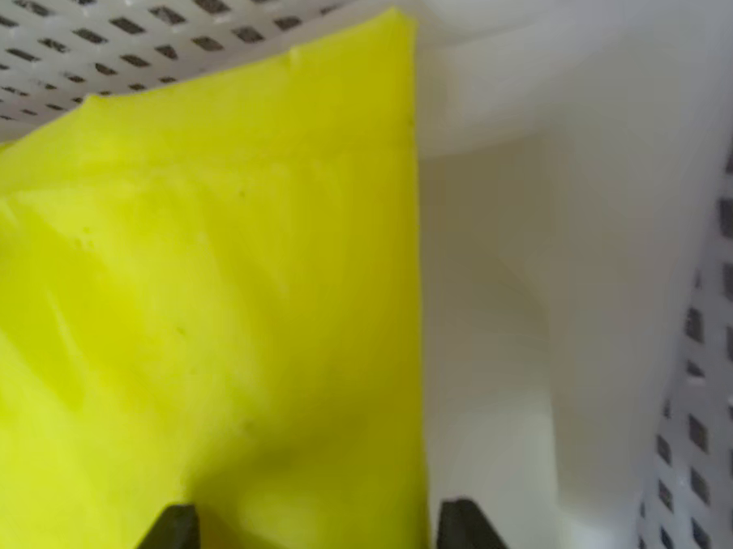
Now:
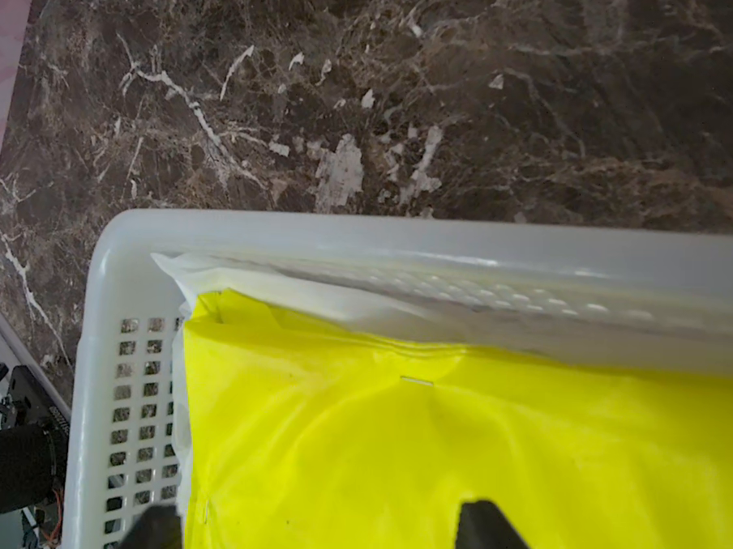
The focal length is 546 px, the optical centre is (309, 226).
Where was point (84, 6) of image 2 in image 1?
out of view
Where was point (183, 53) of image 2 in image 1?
out of view
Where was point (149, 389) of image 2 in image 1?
out of view
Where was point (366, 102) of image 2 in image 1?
out of view
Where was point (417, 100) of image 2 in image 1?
out of view
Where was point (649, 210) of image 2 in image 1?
out of view
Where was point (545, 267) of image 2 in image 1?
out of view
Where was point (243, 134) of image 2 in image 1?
out of view
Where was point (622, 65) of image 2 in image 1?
out of view
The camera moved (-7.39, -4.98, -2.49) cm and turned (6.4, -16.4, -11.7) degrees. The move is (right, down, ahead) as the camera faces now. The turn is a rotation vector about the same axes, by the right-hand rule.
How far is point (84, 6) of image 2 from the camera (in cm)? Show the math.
Match in image 1: out of view, so can't triangulate
Estimated depth: about 51.1 cm
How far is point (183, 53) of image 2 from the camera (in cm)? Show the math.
Match in image 1: out of view, so can't triangulate
Estimated depth: about 40.7 cm
